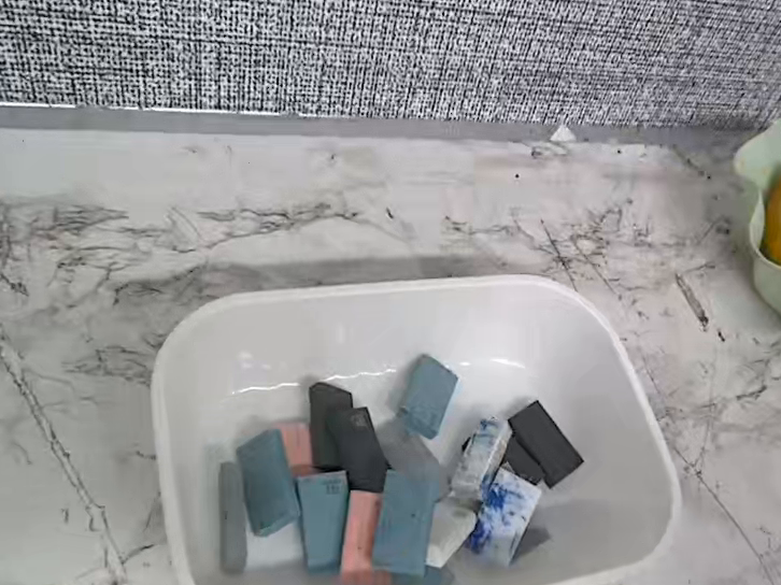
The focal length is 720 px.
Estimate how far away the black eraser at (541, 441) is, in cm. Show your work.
Real size ≈ 4.3 cm
Edges: (519, 411), (567, 475)
Apparent size = √((567 − 519)² + (475 − 411)²) = 80 px
Depth = focal length × real size ÷ apparent size = 720 × 4.3 ÷ 80 = 38.7 cm
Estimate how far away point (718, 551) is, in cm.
42.5
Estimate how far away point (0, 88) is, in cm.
44.2
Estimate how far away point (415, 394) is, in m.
0.395
